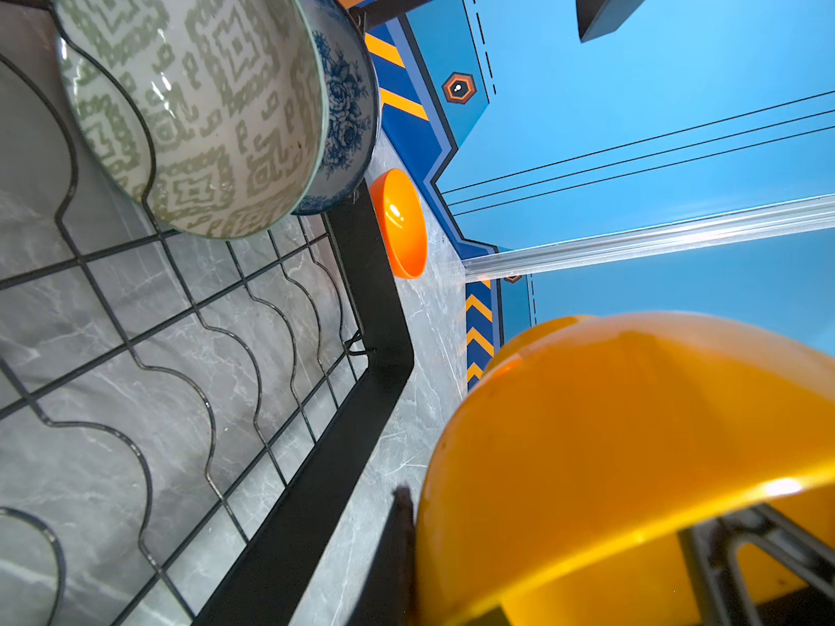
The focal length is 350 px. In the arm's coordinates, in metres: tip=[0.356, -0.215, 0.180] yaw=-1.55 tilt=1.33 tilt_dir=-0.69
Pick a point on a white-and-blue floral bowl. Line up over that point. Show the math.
White-and-blue floral bowl: pixel (351, 79)
Spot straight below the gripper: (58, 490)
Gap right in the picture ≈ 0.041 m
Gap up in the picture ≈ 0.228 m
Picture right, in the arm's axes = (cos(yaw), sin(yaw)) = (cos(-1.55), sin(-1.55)) = (0.021, -1.000)
Picture up, in the arm's axes = (-sin(yaw), cos(yaw)) = (1.000, 0.021)
Move = gap right × picture right + gap up × picture up = 0.041 × (0.021, -1.000) + 0.228 × (1.000, 0.021) = (0.229, -0.036) m
New position = tip + move = (0.356, -0.215) + (0.229, -0.036) = (0.585, -0.251) m
Length of the move = √(0.229² + (-0.036)²) = 0.232 m
Already lined up (within 0.02 m)? 0.232 ≥ 0.02, so no
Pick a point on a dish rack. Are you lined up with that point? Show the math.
Dish rack: pixel (333, 249)
Spot straight below the gripper: (58, 490)
Gap right in the picture ≈ 0.128 m
Gap up in the picture ≈ 0.168 m
Picture right, in the arm's axes = (cos(yaw), sin(yaw)) = (cos(-1.55), sin(-1.55)) = (0.021, -1.000)
Picture up, in the arm's axes = (-sin(yaw), cos(yaw)) = (1.000, 0.021)
Move = gap right × picture right + gap up × picture up = 0.128 × (0.021, -1.000) + 0.168 × (1.000, 0.021) = (0.171, -0.124) m
New position = tip + move = (0.356, -0.215) + (0.171, -0.124) = (0.527, -0.339) m
Length of the move = √(0.171² + (-0.124)²) = 0.211 m
Lined up (within 0.02 m)? 0.211 ≥ 0.02, so no
